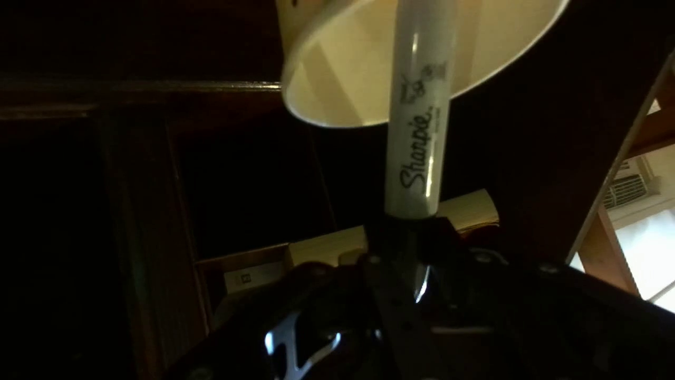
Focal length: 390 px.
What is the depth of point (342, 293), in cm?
11.9
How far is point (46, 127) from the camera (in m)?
0.287
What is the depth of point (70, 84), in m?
0.259
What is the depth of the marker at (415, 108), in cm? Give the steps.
Physical size ≈ 2.1 cm
Edges: (390, 107), (449, 111)
Size in pixels = √((449 - 390)² + (111 - 107)²) = 59 px
Distance from the camera = focal length × physical size / size in pixels = 390 × 2.1 / 59 = 13.9 cm
